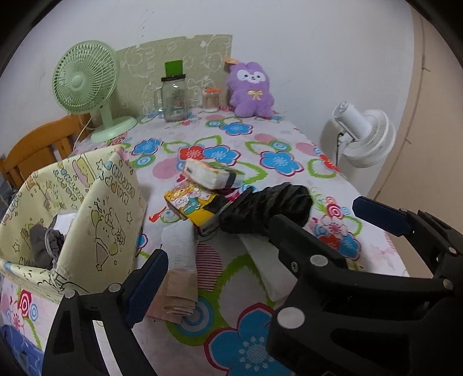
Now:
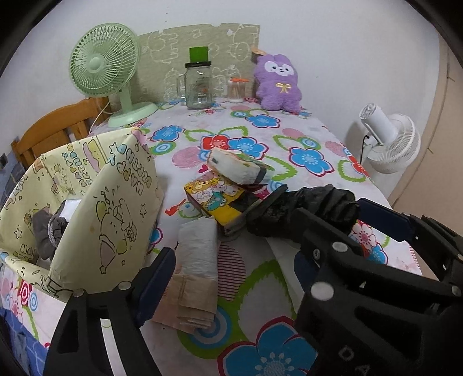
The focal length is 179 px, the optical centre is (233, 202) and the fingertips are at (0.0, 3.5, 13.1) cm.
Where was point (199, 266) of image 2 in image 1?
[180, 262]
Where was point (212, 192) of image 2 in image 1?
[188, 198]
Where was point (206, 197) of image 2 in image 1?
[183, 203]
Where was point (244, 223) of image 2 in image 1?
[218, 224]
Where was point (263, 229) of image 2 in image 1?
[233, 226]
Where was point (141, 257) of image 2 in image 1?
[130, 259]
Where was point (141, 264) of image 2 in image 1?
[131, 265]
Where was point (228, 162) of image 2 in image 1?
[200, 171]
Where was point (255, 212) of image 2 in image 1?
[226, 212]
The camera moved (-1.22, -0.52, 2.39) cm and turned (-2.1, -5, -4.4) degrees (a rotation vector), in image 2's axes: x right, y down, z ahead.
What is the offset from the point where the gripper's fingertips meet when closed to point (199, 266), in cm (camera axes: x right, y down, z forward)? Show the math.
In image 1: (180, 262)
Lens distortion: small
Without the rotation = (180, 262) rotated by (2.1, 5, 4.4) degrees = (193, 250)
Disparity in y = 250 - 266 = -16 px
Pixels from centre = 250 - 202 = 48 px
Depth = (focal length × move down - pixels from centre × move ahead) / disparity = (179 × (-0.52) - 48 × 2.39) / (-16) = (-93.08 - 114.72) / (-16) = -207.8 / (-16) = 13.0 cm
Right of the camera ≈ -2.6 cm
Down from the camera ≈ 5.0 cm
Offset = (right, down, depth) - fingertips = (-2.6, 5.0, 13.0) - (0.0, 3.5, 13.1) = (-2.6, 1.5, -0.1) cm
Is that point where the fingertips would close? maybe
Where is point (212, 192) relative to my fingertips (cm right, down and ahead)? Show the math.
In image 1: (188, 198)
Lens distortion: small
Without the rotation = (188, 198) rotated by (2.1, 5, 4.4) degrees = (205, 189)
Disparity in x = 205 - 212 = -7 px, too small to triangulate
Estimated depth ≈ 18.7 cm
Right of the camera = (x - centre x) × depth / focal length = (212 - 233) × 18.7 / 179 = -2.2 cm
Down from the camera = (y - centre y) × depth / focal length = (192 - 202) × 18.7 / 179 = -1.0 cm
Offset = (right, down, depth) - fingertips = (-2.2, -1.0, 18.7) - (0.0, 3.5, 13.1) = (-2.2, -4.5, 5.6) cm
Is that point where the fingertips would close? no
